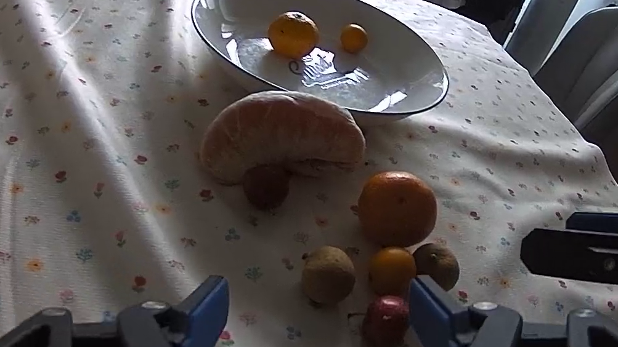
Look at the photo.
Measured in 3D, the distance from the small kumquat located at (392,270) to the dark red fruit located at (266,187) is 79 mm.
The estimated depth of the dark red fruit located at (266,187) from the camera is 241 mm.
Seen from the camera, the small kumquat located at (392,270) lies at a depth of 222 mm.
